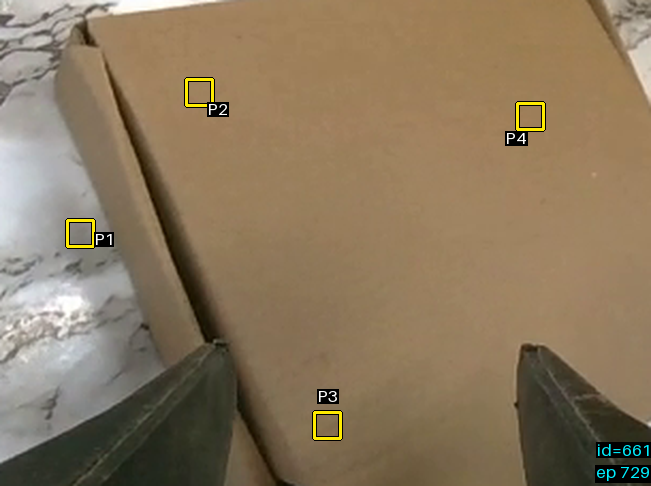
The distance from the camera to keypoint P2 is 22 cm.
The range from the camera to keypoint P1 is 23 cm.
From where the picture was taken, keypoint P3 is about 20 cm away.
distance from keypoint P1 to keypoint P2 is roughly 5 cm
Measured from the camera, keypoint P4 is 26 cm away.
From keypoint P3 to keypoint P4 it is 12 cm.
